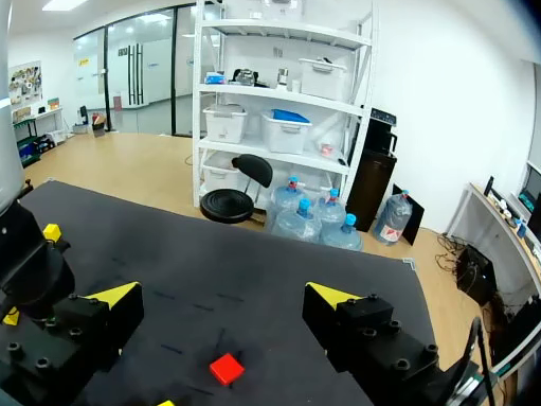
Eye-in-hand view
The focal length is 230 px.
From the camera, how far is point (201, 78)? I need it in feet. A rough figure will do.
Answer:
4
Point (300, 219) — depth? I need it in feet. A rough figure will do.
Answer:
4
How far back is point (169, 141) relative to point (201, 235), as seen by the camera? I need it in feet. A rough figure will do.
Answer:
9
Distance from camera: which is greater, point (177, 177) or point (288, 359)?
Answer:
point (177, 177)
